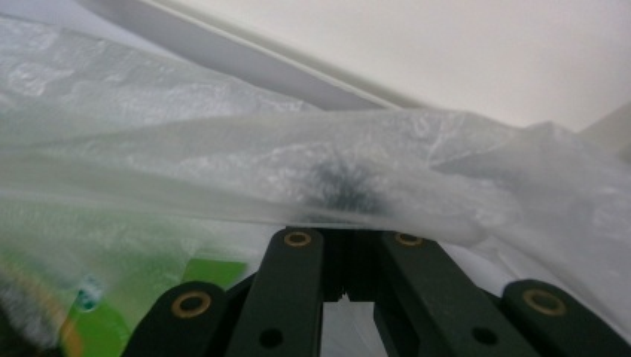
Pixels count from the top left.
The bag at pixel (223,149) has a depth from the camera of 4 in.
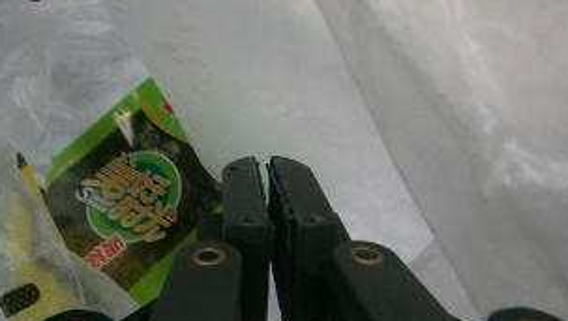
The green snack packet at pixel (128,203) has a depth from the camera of 8 in.
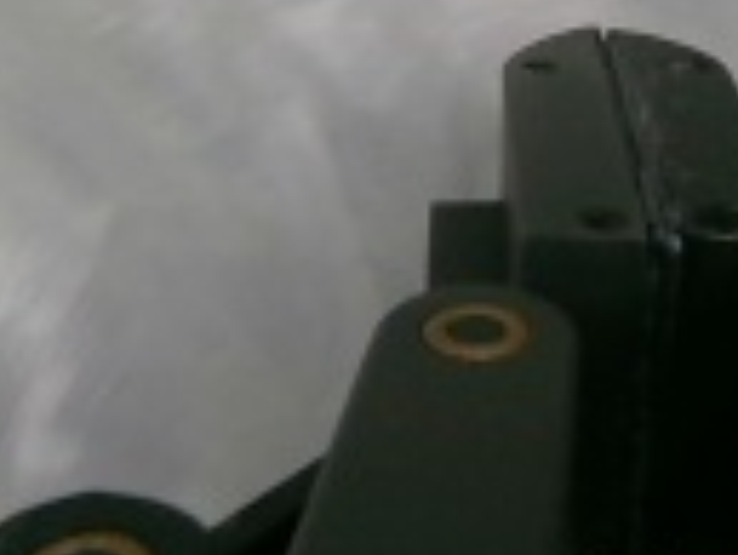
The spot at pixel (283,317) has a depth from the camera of 4 in.
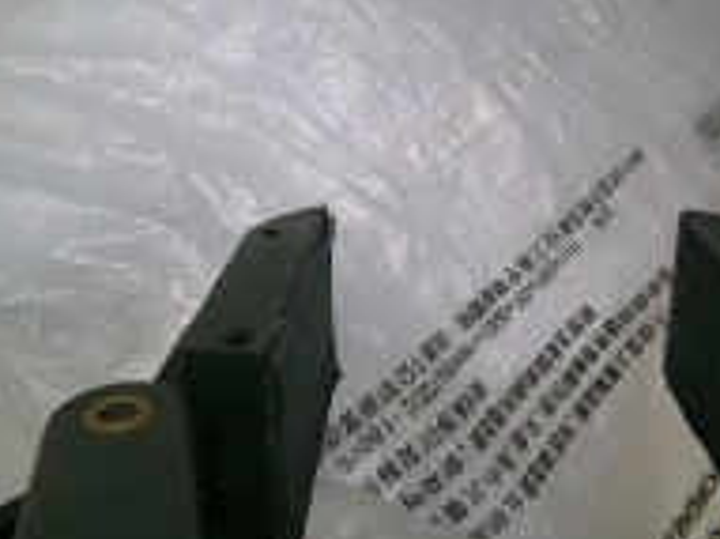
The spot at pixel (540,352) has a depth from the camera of 6 in.
